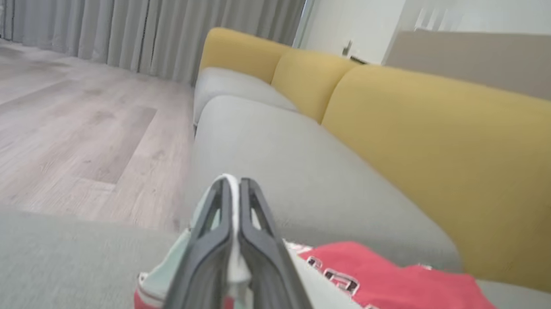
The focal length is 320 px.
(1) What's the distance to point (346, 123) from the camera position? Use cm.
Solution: about 144.3 cm
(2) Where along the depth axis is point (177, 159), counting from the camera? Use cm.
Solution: about 149.8 cm
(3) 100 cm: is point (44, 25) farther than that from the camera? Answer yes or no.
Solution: yes
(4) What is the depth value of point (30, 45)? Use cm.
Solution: about 292.5 cm
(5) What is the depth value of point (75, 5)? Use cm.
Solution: about 293.3 cm
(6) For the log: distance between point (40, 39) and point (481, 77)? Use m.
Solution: about 3.612 m
